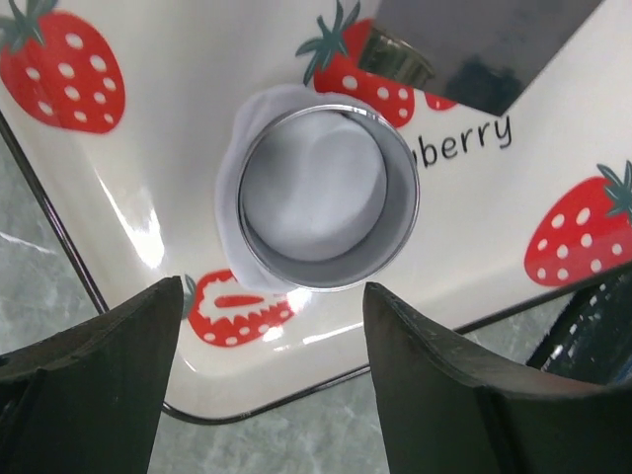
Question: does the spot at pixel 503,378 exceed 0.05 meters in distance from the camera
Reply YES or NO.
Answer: YES.

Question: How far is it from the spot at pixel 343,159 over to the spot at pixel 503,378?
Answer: About 0.158 meters.

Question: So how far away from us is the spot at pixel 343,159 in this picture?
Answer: About 0.215 meters.

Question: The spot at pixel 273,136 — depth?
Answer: About 0.203 meters.

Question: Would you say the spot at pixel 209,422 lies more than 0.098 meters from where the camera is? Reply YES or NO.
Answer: YES.

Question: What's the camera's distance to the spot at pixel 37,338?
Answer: About 0.212 meters.

